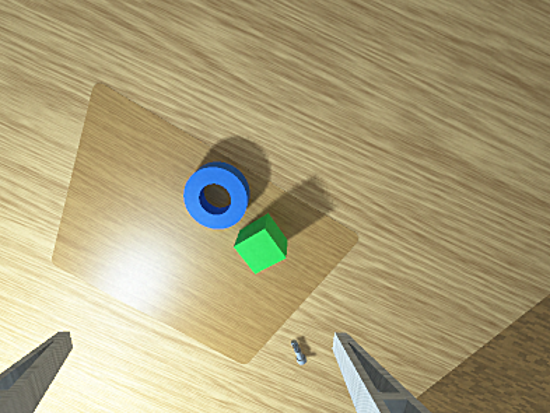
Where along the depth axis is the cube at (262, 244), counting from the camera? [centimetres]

Roughly 31.4 centimetres.

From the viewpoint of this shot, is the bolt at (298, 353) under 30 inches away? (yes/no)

Yes.

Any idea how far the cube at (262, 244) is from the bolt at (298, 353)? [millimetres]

Roughly 175 millimetres.

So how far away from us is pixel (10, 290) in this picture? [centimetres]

Roughly 40.7 centimetres.

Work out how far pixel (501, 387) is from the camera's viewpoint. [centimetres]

Roughly 157.6 centimetres.

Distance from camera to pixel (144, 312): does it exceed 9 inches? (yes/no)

Yes.

